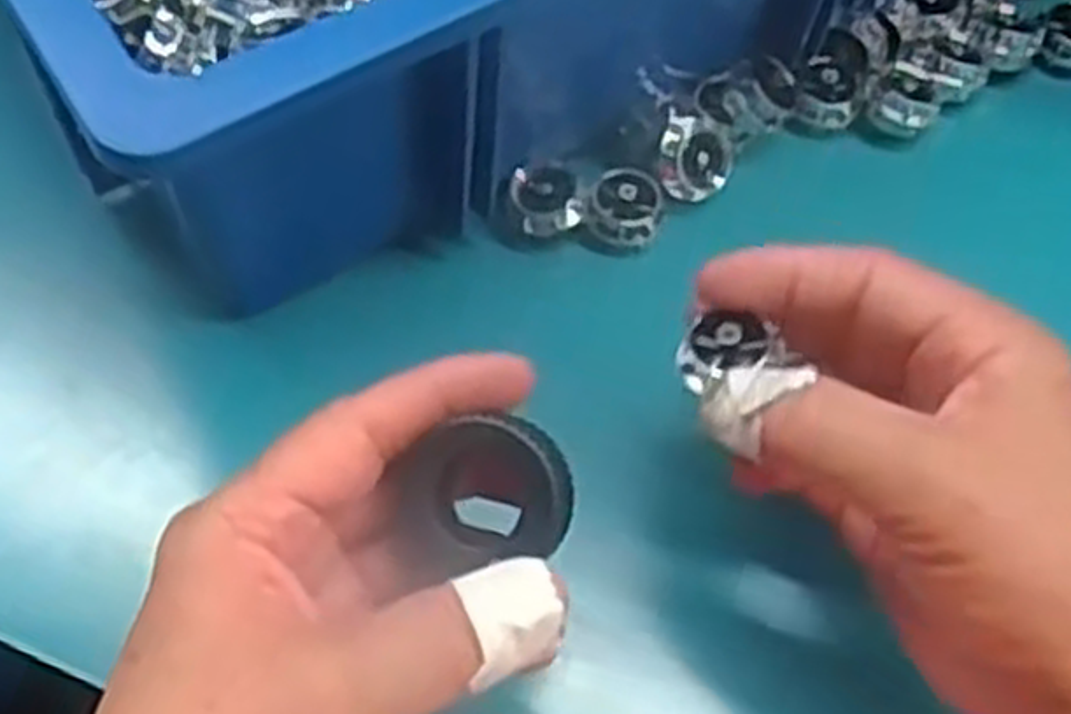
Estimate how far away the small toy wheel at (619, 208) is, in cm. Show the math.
Endpoints: (624, 167), (624, 250)
Real span ≈ 2.6 cm
Apparent span = 250 − 167 = 83 px
Focal length ≈ 1360 px
Depth = focal length × real span ÷ apparent span = 1360 × 2.6 ÷ 83 = 42.6 cm
